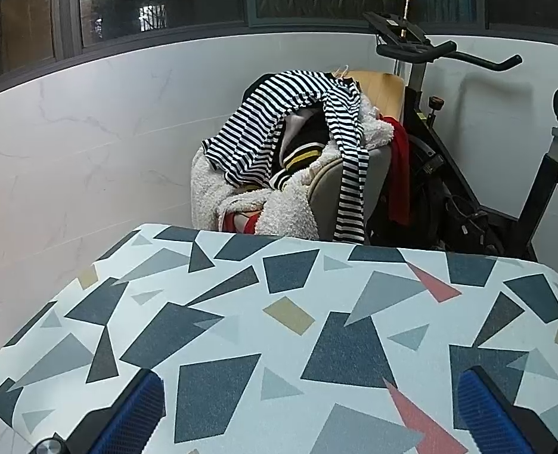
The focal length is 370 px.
The distance from the camera to the spot at pixel [64, 192] exceeds that to the spot at pixel [557, 148] by 39.3 cm.
Measured from the camera, the closer of the spot at pixel [68, 43] and the spot at pixel [186, 342] is the spot at pixel [186, 342].
Between the spot at pixel [473, 110] and the spot at pixel [535, 54], the nearer to the camera turns out to be the spot at pixel [535, 54].
